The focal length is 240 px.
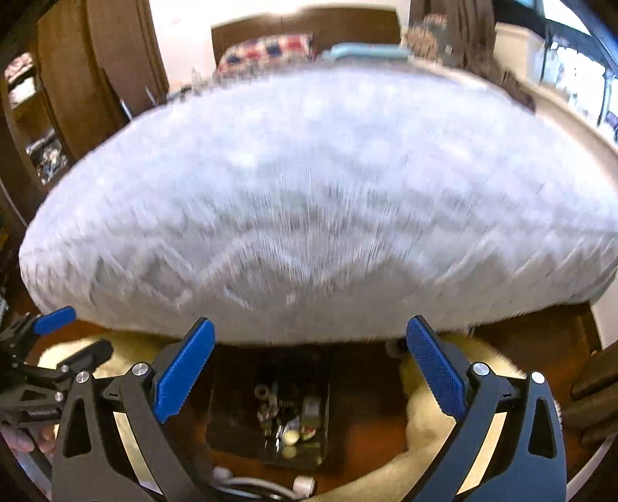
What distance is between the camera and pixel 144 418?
0.043 metres

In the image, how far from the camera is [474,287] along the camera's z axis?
0.172 metres

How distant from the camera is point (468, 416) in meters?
0.044

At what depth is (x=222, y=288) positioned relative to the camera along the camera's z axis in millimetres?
197

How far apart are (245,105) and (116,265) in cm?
38.1

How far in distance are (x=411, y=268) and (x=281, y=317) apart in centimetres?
12.5

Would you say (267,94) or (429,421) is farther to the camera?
(267,94)

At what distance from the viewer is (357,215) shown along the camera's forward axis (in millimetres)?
170

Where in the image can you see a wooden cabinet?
(77, 77)

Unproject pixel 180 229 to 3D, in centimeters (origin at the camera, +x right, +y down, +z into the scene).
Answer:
(-11.2, -2.2, 18.7)

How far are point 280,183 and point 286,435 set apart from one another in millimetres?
533

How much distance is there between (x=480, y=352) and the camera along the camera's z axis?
28.8cm

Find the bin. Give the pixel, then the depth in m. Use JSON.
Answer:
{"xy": [235, 412], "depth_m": 0.471}

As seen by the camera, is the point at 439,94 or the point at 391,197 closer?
the point at 391,197

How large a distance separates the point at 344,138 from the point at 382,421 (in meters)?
0.556

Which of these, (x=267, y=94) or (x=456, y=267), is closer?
(x=456, y=267)

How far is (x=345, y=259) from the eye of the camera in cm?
17.3

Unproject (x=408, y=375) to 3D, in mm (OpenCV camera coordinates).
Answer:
(180, 217, 360)

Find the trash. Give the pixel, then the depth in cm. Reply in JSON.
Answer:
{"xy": [288, 419], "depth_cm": 45.4}

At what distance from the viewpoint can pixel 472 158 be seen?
0.598 feet
